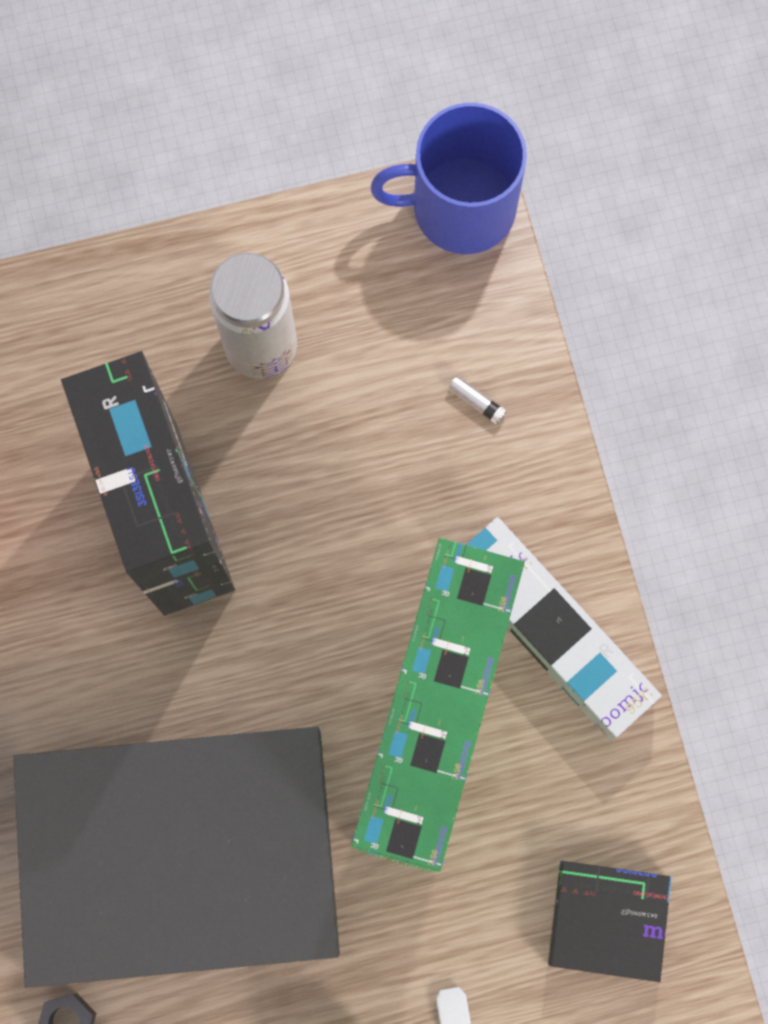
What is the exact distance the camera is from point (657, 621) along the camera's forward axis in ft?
7.56

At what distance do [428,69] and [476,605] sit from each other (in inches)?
61.77

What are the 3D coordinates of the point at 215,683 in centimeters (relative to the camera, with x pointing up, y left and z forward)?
(-13.8, 13.5, 138.4)

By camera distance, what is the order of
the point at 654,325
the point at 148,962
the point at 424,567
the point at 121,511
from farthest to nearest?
the point at 654,325 > the point at 424,567 > the point at 148,962 > the point at 121,511

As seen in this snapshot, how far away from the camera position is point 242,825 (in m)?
1.30

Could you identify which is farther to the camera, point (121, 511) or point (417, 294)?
point (417, 294)

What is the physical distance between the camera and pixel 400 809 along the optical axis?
40.72 inches

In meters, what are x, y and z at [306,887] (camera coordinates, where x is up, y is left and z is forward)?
(-0.282, 0.058, 1.293)

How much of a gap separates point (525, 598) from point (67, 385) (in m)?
0.40

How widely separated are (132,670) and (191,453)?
185mm

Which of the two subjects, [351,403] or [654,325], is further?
[654,325]

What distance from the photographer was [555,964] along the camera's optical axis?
1312 millimetres

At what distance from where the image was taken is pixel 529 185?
243.2cm

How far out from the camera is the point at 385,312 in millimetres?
1447

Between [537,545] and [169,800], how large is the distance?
35.9 cm

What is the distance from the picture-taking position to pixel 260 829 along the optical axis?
130.2 centimetres

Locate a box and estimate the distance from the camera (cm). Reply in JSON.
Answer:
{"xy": [610, 921], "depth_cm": 131.9}

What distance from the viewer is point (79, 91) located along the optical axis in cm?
246.2

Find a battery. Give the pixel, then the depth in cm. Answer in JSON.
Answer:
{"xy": [477, 400], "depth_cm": 141.7}
